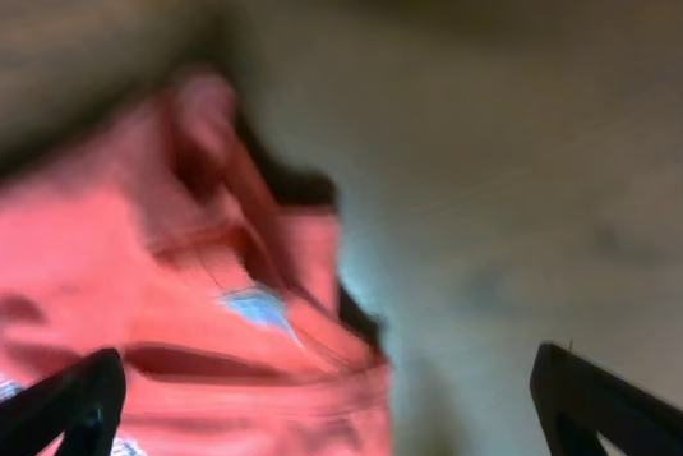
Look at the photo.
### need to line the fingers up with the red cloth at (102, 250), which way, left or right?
left

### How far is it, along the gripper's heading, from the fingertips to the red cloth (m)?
approximately 0.091 meters

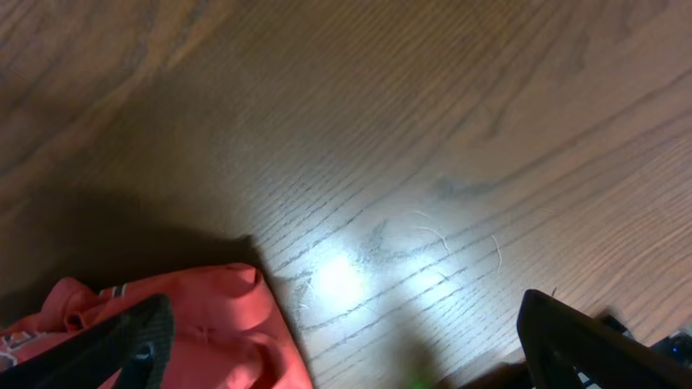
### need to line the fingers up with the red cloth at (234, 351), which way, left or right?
left

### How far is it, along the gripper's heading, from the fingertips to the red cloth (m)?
approximately 0.121 meters

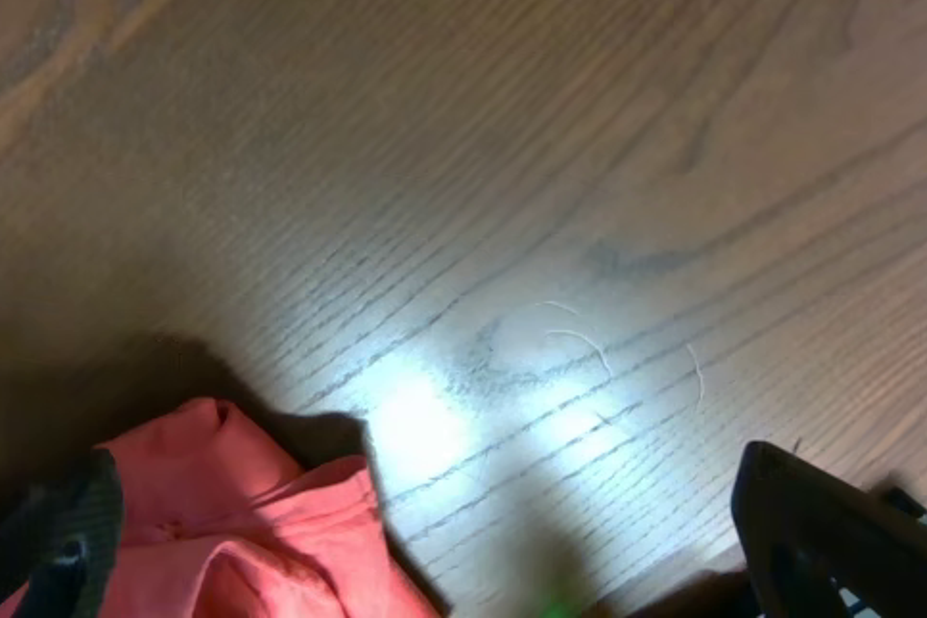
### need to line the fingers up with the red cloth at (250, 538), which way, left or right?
left

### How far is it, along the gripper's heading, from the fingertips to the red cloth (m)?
approximately 0.121 meters

